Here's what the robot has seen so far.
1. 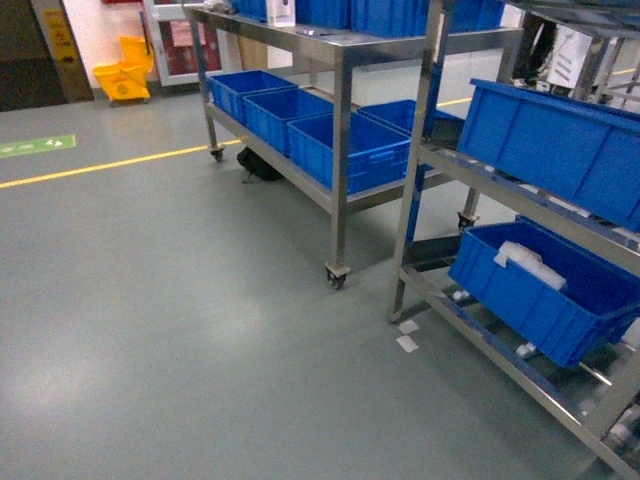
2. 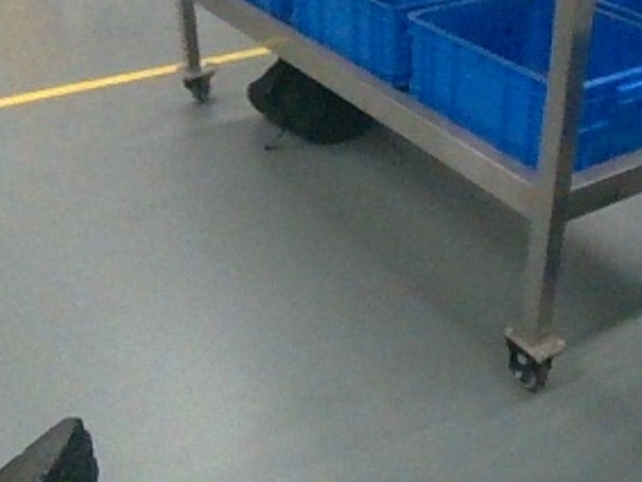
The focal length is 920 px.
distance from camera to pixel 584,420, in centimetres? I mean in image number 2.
151
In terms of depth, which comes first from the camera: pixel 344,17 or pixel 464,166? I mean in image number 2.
pixel 464,166
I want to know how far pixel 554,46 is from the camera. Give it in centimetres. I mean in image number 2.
126
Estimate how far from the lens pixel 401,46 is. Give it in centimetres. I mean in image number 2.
171
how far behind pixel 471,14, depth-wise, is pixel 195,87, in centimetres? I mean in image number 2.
91
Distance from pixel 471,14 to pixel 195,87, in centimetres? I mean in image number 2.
112
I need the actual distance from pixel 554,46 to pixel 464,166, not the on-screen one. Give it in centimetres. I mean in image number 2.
33
